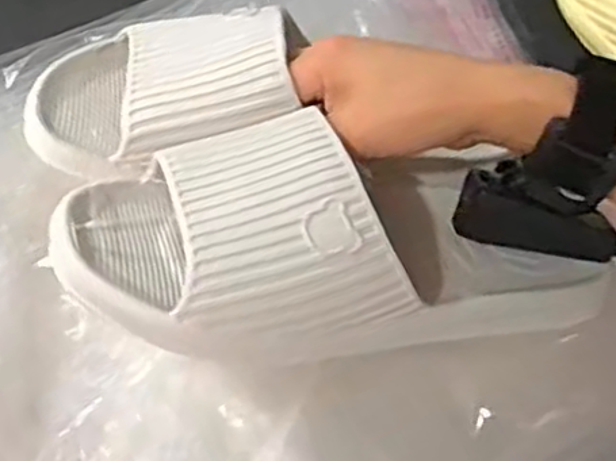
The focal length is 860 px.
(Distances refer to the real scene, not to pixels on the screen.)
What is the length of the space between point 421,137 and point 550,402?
5.67 inches

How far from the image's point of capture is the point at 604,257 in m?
0.43

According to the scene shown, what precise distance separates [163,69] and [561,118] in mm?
182

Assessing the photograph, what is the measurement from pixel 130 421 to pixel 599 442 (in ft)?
0.73

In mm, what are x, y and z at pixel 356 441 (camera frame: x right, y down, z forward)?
(21, 97, 404)

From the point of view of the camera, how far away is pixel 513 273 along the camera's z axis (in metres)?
0.42

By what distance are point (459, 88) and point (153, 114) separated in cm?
13.9

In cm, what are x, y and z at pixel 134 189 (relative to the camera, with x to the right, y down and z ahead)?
(-8.1, -1.9, 39.2)

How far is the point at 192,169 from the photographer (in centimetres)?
36.3

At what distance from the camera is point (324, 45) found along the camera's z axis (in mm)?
395

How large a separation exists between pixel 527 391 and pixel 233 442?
0.14 meters

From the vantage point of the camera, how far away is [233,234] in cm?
34.1

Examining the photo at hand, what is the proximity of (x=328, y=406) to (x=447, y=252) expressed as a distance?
92 mm

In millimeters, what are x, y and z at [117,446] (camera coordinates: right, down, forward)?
(-90, 101, 399)

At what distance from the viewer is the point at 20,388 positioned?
397 millimetres

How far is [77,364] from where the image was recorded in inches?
16.06

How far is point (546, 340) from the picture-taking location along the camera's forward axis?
1.372 ft

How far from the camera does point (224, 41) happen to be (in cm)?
41.3
